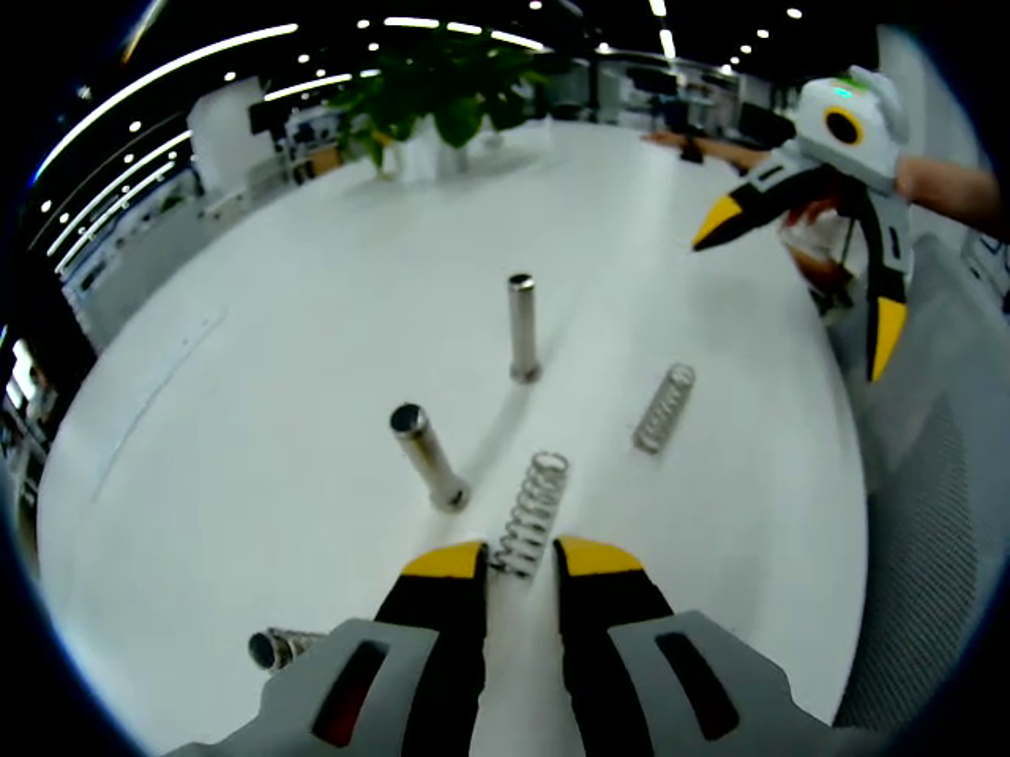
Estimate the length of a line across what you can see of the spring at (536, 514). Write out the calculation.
Real size ≈ 1.7 cm
Edge pixels: (513, 506), (552, 521)
Apparent size = √((552 − 513)² + (521 − 506)²) = 42 px
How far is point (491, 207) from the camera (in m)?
0.35
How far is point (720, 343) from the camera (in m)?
0.19
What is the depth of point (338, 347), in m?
0.20
